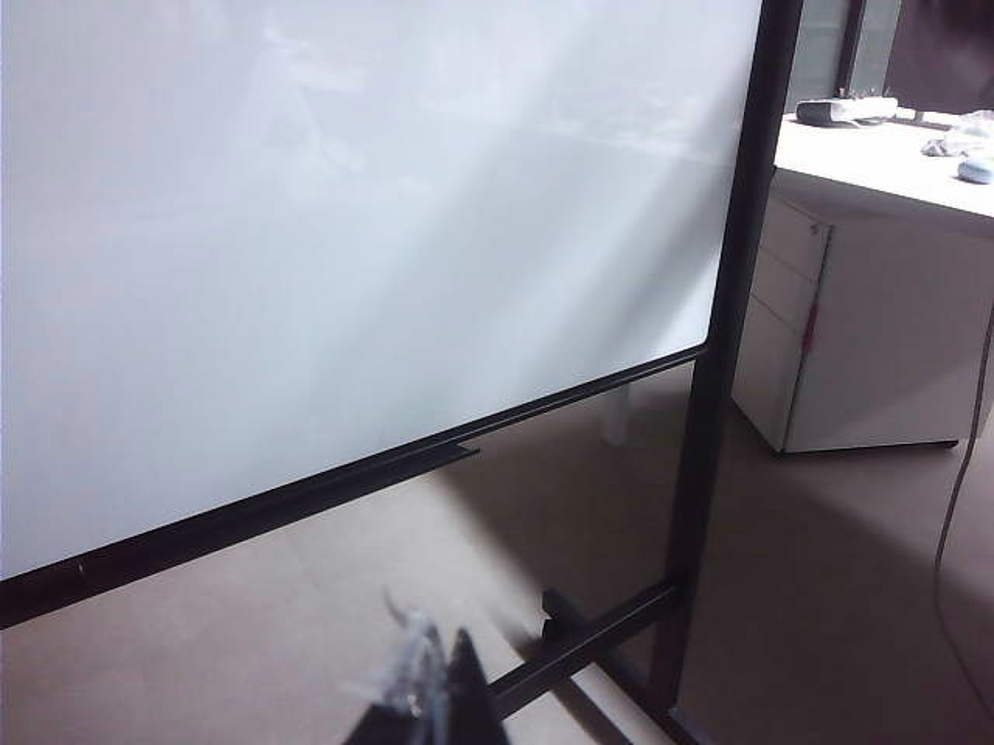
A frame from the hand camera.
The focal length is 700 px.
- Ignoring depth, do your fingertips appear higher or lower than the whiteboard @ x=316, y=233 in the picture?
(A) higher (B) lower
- (B) lower
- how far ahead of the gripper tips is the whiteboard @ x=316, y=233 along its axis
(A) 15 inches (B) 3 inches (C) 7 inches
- (A) 15 inches
